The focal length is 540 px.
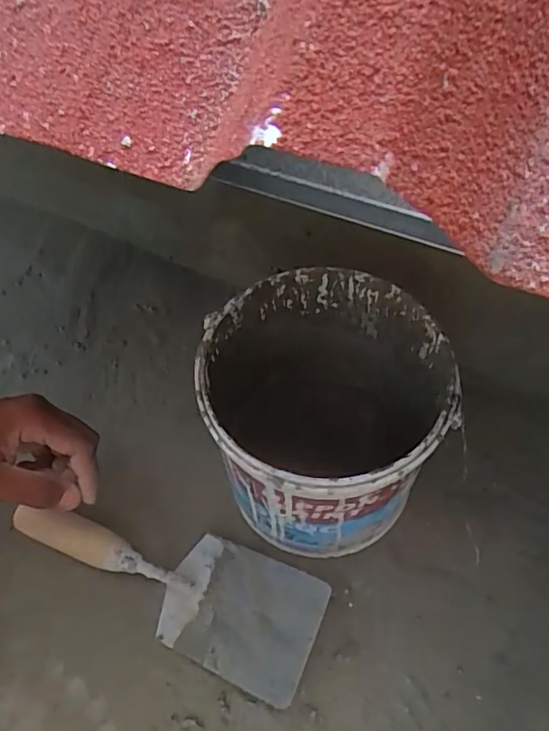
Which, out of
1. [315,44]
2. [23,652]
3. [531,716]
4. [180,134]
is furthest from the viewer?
[23,652]

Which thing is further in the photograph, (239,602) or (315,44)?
(239,602)

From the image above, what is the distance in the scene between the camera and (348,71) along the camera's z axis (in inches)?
3.86

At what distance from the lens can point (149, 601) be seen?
47.5 cm

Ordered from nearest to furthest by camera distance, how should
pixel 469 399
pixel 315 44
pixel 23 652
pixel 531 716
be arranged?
1. pixel 315 44
2. pixel 531 716
3. pixel 23 652
4. pixel 469 399

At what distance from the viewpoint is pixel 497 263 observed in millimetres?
118

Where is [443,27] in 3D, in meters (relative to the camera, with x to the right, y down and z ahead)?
(0.031, -0.061, 0.099)

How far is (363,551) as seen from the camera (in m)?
0.491

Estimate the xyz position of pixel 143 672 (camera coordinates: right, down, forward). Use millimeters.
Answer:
(-108, 255, 450)

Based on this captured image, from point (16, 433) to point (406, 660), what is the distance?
35.4 cm

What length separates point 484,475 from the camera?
20.08 inches

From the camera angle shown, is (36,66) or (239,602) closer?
(36,66)

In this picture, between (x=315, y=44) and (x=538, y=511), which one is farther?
(x=538, y=511)

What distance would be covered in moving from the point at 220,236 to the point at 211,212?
44 millimetres

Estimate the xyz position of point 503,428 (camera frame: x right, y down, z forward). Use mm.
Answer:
(225, 62, 534)

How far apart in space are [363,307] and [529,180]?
12.96 inches

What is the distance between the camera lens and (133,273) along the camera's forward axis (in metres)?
0.662

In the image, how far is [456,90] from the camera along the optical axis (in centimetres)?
10.2

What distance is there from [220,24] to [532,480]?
488mm

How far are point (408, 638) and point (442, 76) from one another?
1.509 ft

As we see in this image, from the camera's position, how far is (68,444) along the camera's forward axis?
402mm

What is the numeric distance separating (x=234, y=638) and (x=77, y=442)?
201mm

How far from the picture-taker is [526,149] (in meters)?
0.118
